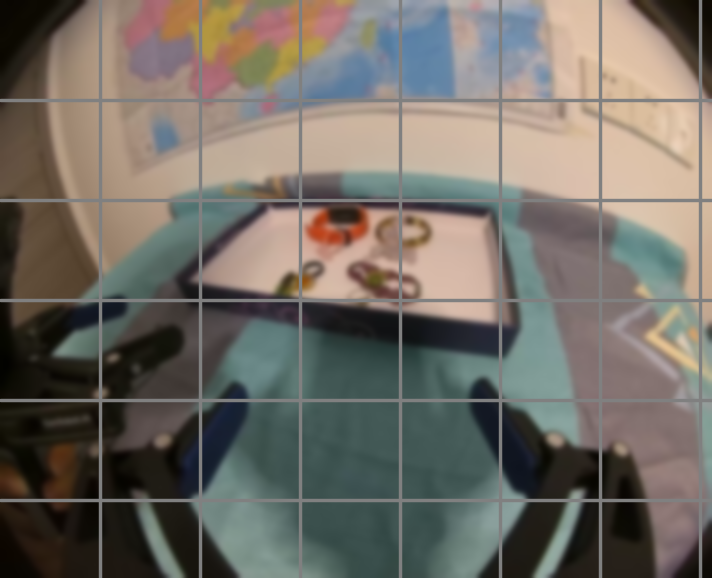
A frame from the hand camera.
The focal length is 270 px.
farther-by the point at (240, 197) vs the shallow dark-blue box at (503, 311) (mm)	249
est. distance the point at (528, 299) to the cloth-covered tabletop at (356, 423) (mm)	176
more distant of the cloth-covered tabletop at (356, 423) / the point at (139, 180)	point at (139, 180)
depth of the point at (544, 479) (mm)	48
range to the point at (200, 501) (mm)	109
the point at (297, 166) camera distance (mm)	390
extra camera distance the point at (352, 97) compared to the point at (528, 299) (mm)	89
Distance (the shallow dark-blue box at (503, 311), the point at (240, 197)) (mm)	455
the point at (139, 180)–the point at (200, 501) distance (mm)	794
